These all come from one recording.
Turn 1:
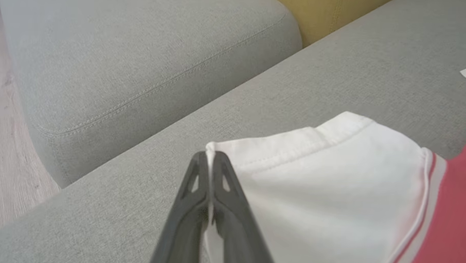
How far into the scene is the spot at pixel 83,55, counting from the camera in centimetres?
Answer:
~42.1 cm
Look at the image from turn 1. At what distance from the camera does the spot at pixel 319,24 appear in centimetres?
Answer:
~56.4 cm
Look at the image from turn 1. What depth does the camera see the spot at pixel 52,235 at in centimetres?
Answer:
~21.7 cm
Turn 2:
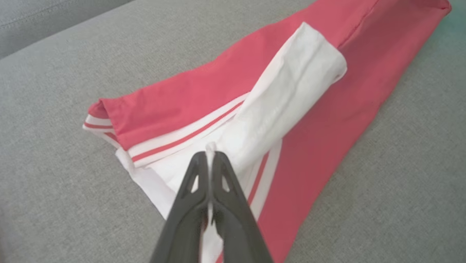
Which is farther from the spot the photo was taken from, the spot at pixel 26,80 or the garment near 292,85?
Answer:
the spot at pixel 26,80
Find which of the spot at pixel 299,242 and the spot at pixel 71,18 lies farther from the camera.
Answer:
the spot at pixel 71,18
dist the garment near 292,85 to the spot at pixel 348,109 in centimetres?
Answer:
~11.0 cm
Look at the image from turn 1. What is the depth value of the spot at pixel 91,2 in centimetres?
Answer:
~55.2 cm
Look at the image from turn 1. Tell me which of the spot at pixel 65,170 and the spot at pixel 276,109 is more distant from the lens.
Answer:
the spot at pixel 65,170
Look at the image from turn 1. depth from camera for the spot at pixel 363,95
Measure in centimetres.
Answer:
~28.8 cm
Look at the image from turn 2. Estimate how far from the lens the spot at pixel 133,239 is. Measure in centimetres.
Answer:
~17.0 cm
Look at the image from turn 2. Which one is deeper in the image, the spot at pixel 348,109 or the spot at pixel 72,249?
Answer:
the spot at pixel 348,109
